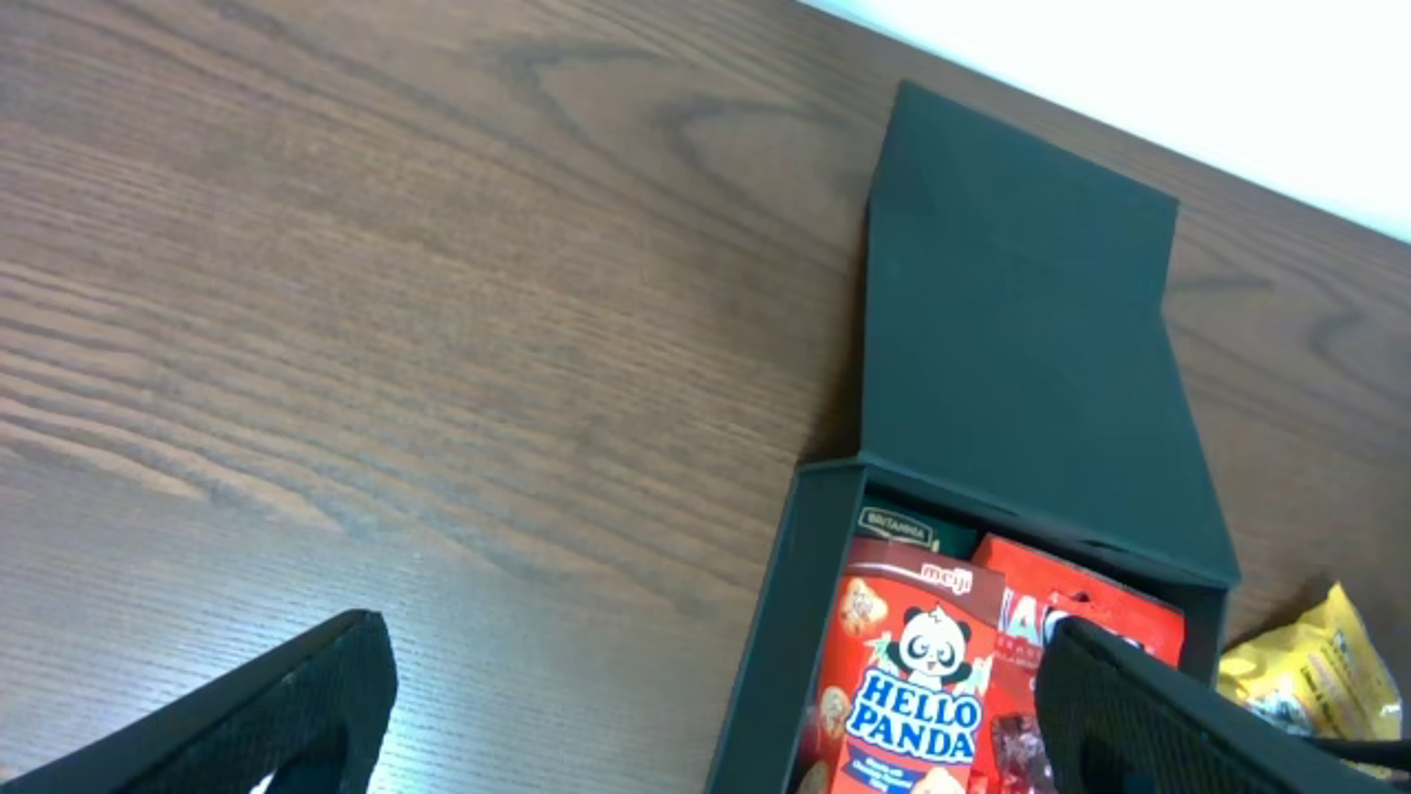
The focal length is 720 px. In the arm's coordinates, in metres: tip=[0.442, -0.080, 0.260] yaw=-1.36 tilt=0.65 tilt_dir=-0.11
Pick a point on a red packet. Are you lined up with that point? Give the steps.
Red packet: at (1054, 592)
Where the gripper would land if lowered vertically: (581, 549)
Offset right in the picture: about 0.219 m
Offset up in the picture: about -0.018 m
Picture right, in the arm's axes = (cos(yaw), sin(yaw)) = (cos(-1.36), sin(-1.36)) = (0.209, -0.978)
Picture up, in the arm's axes = (-sin(yaw), cos(yaw)) = (0.978, 0.209)
Move = offset right * picture right + offset up * picture up = 0.219 * (0.209, -0.978) + (-0.018) * (0.978, 0.209) = (0.028, -0.218) m
Target = tip + move = (0.442, -0.080) + (0.028, -0.218) = (0.470, -0.298) m
Distance to move = sqrt(0.028^2 + (-0.218)^2) = 0.220 m
Lined up (within 0.02 m)? 0.220 >= 0.02, so no
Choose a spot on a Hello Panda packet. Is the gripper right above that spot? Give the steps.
Hello Panda packet: at (894, 720)
Where the gripper would land if lowered vertically: (581, 549)
Offset right in the picture: about 0.118 m
Offset up in the picture: about -0.062 m
Picture right, in the arm's axes = (cos(yaw), sin(yaw)) = (cos(-1.36), sin(-1.36)) = (0.209, -0.978)
Picture up, in the arm's axes = (-sin(yaw), cos(yaw)) = (0.978, 0.209)
Move = offset right * picture right + offset up * picture up = 0.118 * (0.209, -0.978) + (-0.062) * (0.978, 0.209) = (-0.036, -0.128) m
Target = tip + move = (0.442, -0.080) + (-0.036, -0.128) = (0.406, -0.208) m
Distance to move = sqrt((-0.036)^2 + (-0.128)^2) = 0.133 m
Lined up (within 0.02 m)? 0.133 >= 0.02, so no
